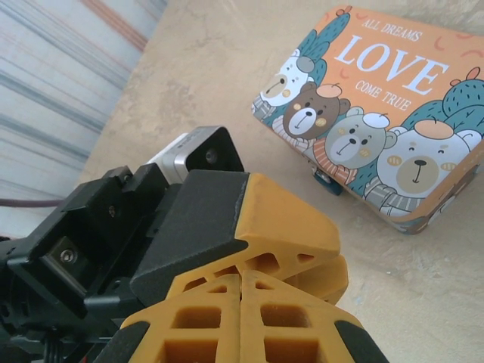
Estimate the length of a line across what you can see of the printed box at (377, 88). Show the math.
True size ≈ 18.3 cm
Opposite edges: (311, 30), (475, 175)
Size in the image = √((475 - 311)² + (175 - 30)²) = 219 px
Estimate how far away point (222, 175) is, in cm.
12.0
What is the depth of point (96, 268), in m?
0.114
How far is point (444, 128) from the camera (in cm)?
18.6
